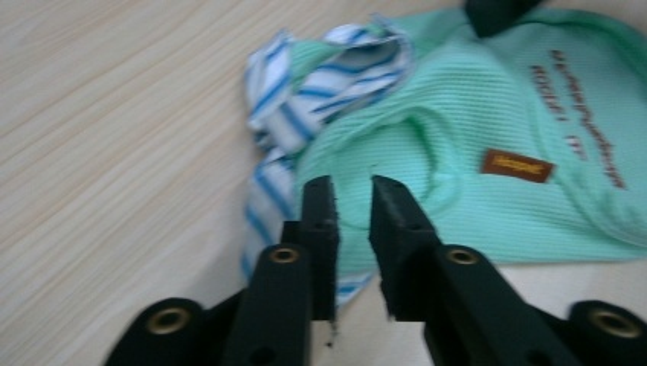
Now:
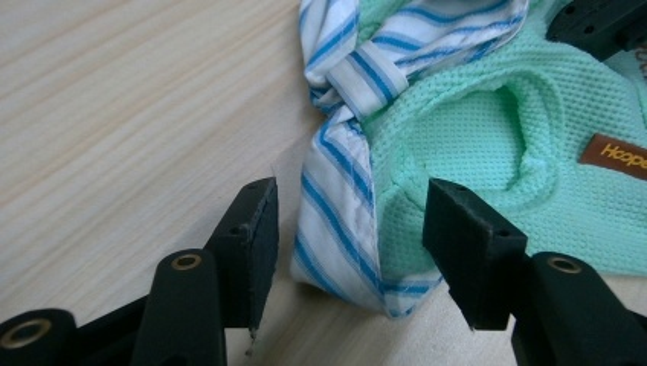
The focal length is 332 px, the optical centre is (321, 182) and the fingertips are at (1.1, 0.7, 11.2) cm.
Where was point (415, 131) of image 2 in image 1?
[337, 161]
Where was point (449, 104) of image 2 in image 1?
[364, 136]
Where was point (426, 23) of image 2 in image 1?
[339, 75]
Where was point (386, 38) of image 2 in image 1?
[307, 91]
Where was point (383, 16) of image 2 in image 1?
[308, 71]
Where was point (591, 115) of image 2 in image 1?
[482, 134]
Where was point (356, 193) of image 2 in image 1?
[281, 217]
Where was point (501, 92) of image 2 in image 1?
[409, 122]
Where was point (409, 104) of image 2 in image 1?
[323, 143]
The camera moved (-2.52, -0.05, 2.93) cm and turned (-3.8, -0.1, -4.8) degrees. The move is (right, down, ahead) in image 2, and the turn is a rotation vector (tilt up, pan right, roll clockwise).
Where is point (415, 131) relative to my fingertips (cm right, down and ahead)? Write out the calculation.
In image 1: (337, 161)
Lens distortion: small
Without the rotation = (337, 161) rotated by (3.8, 0.1, 4.8) degrees = (340, 140)
Parallax in x = 340 - 415 = -75 px
Pixels from centre = 340 - 321 = 19 px
Depth = (focal length * move right - pixels from centre * move ahead) / parallax = (332 * (-2.52) - 19 * 2.93) / (-75) = (-836.64 - 55.67) / (-75) = -892.31 / (-75) = 11.9 cm
Right of the camera = (x - centre x) * depth / focal length = (415 - 321) * 11.9 / 332 = 3.4 cm
Down from the camera = (y - centre y) * depth / focal length = (131 - 182) * 11.9 / 332 = -1.8 cm
From the fingertips = (right, down, depth) - fingertips = (3.4, -1.8, 11.9) - (1.1, 0.7, 11.2) = (2.3, -2.5, 0.7) cm
Would the fingertips close on that exact spot? no
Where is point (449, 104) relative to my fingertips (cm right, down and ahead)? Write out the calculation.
In image 1: (364, 136)
Lens distortion: small
Without the rotation = (364, 136) rotated by (3.8, 0.1, 4.8) degrees = (370, 117)
Parallax in x = 370 - 449 = -79 px
Pixels from centre = 370 - 321 = 49 px
Depth = (focal length * move right - pixels from centre * move ahead) / parallax = (332 * (-2.52) - 49 * 2.93) / (-79) = (-836.64 - 143.57) / (-79) = -980.21 / (-79) = 12.4 cm
Right of the camera = (x - centre x) * depth / focal length = (449 - 321) * 12.4 / 332 = 4.8 cm
Down from the camera = (y - centre y) * depth / focal length = (104 - 182) * 12.4 / 332 = -2.9 cm
From the fingertips = (right, down, depth) - fingertips = (4.8, -2.9, 12.4) - (1.1, 0.7, 11.2) = (3.7, -3.6, 1.2) cm
Would the fingertips close on that exact spot? no
